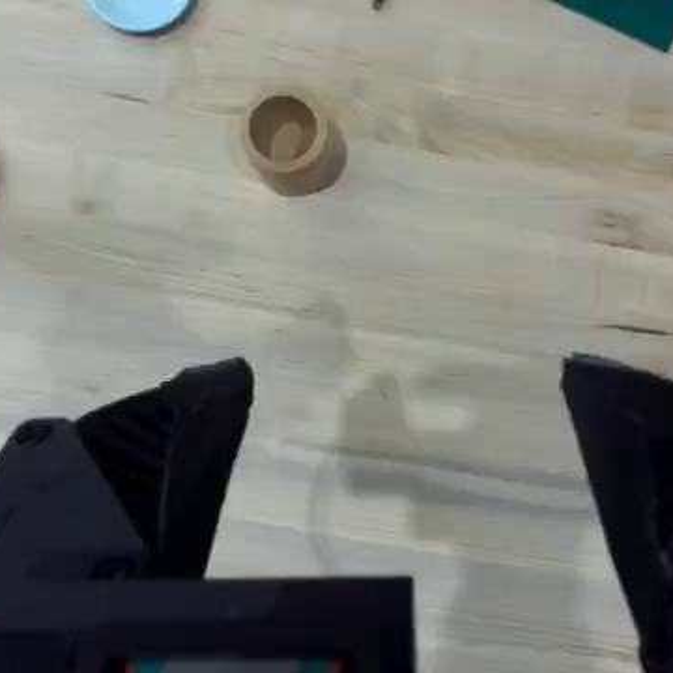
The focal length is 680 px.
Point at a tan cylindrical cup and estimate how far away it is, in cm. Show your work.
Pixel: (292, 139)
Edges: (260, 98), (324, 188)
Span in the image = √((324 − 260)² + (188 − 98)²) = 110 px
Physical span ≈ 7.3 cm
Depth = focal length × physical span / span in the image = 680 × 7.3 / 110 = 45.1 cm
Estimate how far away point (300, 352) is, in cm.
48.2
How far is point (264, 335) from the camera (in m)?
0.482
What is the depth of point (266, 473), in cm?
47.4
